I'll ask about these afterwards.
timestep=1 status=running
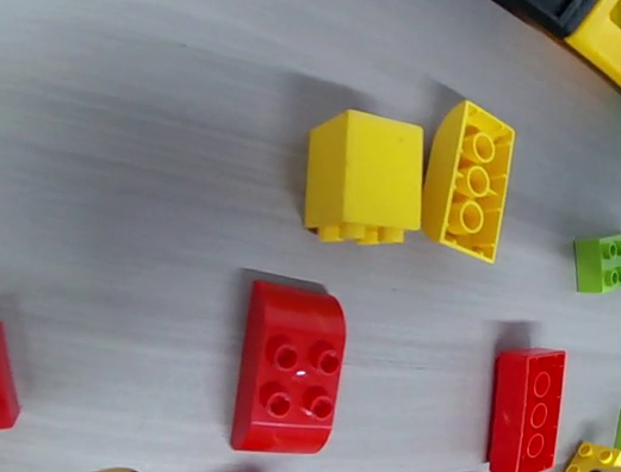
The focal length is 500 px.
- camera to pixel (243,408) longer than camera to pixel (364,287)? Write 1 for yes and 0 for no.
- 0
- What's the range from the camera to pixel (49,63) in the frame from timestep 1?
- About 15.1 cm
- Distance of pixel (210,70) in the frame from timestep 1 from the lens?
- About 17.9 cm
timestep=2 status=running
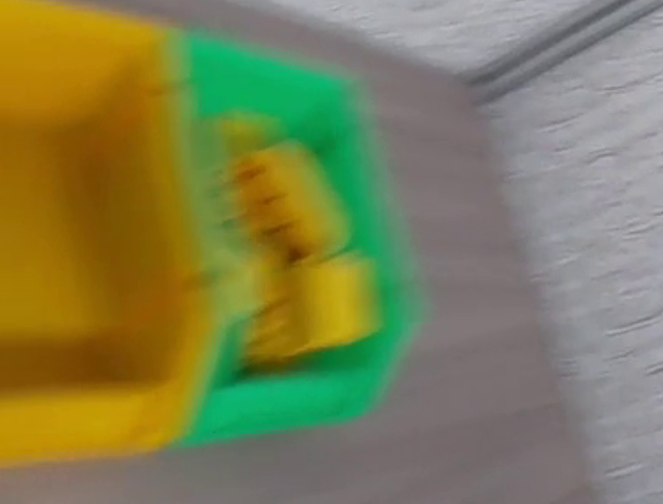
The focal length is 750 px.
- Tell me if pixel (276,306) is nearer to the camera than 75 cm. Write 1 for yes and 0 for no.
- 1
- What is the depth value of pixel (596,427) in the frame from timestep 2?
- About 66.7 cm
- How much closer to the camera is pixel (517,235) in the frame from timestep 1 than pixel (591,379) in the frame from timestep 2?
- 42.7 cm
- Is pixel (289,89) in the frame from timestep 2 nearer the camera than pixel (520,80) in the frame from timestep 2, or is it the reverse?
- Pixel (289,89) in the frame from timestep 2
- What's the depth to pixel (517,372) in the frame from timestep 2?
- About 58.6 cm
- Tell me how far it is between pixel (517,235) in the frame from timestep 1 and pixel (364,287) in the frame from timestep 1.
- About 10.0 cm
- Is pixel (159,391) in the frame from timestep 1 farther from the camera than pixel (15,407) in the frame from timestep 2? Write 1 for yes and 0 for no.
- 0
